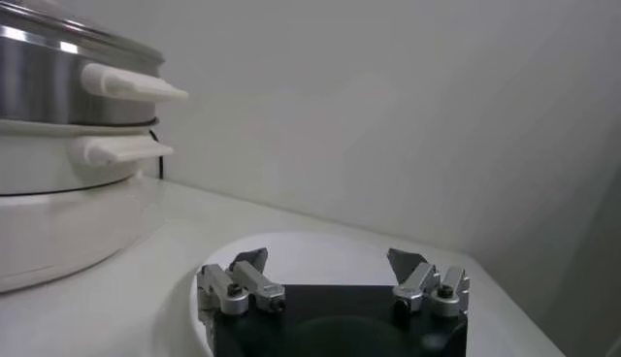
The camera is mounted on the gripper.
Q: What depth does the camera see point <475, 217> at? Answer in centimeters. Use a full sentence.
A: Looking through the camera, point <475, 217> is about 58.6 centimeters away.
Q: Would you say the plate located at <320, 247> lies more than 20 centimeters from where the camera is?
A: yes
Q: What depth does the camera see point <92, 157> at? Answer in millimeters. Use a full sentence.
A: The distance between the lens and point <92, 157> is 259 millimeters.
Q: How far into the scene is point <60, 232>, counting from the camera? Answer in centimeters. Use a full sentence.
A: In camera coordinates, point <60, 232> has a depth of 27.1 centimeters.
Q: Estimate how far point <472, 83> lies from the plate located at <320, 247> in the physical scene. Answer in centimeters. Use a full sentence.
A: A straight line from the plate located at <320, 247> to point <472, 83> would be 38.1 centimeters long.
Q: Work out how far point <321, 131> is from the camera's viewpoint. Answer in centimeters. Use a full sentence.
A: Point <321, 131> is at a depth of 58.4 centimeters.
